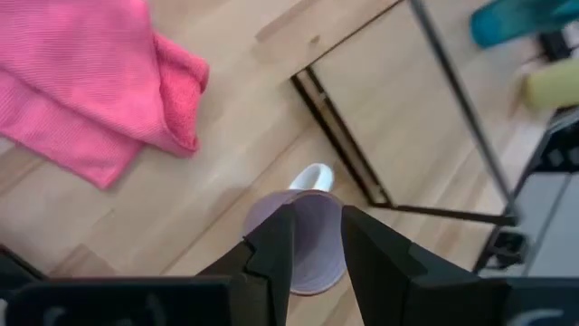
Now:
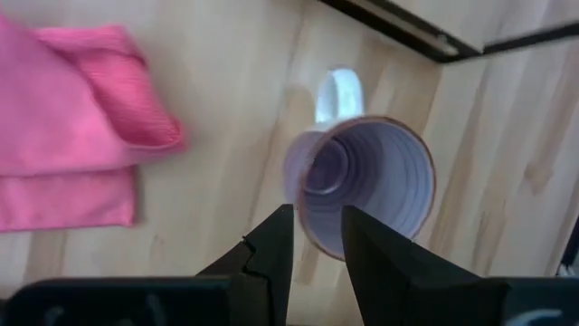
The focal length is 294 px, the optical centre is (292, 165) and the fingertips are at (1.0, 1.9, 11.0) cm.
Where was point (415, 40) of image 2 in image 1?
[362, 181]
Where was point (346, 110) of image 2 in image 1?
[319, 188]
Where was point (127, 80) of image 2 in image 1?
[186, 93]
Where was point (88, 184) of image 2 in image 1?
[99, 138]
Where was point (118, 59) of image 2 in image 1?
[189, 79]
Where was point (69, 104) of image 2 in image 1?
[137, 82]
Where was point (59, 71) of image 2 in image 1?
[147, 62]
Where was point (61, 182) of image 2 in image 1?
[80, 124]
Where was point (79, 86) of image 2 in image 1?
[153, 77]
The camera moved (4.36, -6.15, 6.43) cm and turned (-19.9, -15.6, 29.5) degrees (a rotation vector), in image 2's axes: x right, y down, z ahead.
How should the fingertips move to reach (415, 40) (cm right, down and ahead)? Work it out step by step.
In image 1: (362, 181)
Lens distortion: small
With the camera's turn undone = (362, 181) rotated by (19.9, 15.6, -29.5) degrees = (430, 8)
Disparity in y = 8 − 40 = -32 px
Pixels from centre = 8 − 165 = -157 px
Depth = (focal length × move down − pixels from centre × move ahead) ÷ disparity = (294 × (-6.15) − (-157) × 6.43) ÷ (-32) = (-1808.1 − (-1009.51)) ÷ (-32) = -798.59 ÷ (-32) = 25.0 cm
Right of the camera ≈ 10.6 cm
Down from the camera ≈ -10.8 cm
Offset = (right, down, depth) − fingertips = (10.6, -10.8, 25.0) − (1.0, 1.9, 11.0) = (9.6, -12.7, 14.0) cm
If I closed now, would that point be between the fingertips? no
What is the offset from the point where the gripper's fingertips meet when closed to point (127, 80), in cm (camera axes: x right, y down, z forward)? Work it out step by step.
In image 1: (186, 93)
Lens distortion: small
With the camera's turn undone = (186, 93) rotated by (19.9, 15.6, -29.5) degrees = (212, 33)
Disparity in x = 212 − 127 = 85 px
Pixels from centre = 212 − 292 = -80 px
Depth = (focal length × move right − pixels from centre × move ahead) ÷ disparity = (294 × 4.36 − (-80) × 6.43) ÷ 85 = (1281.84 − (-514.4)) ÷ 85 = 1796.24 ÷ 85 = 21.1 cm
Right of the camera ≈ -12.0 cm
Down from the camera ≈ -6.2 cm
Offset = (right, down, depth) − fingertips = (-12.0, -6.2, 21.1) − (1.0, 1.9, 11.0) = (-13.0, -8.1, 10.1) cm
If I closed now, would that point be between the fingertips? no
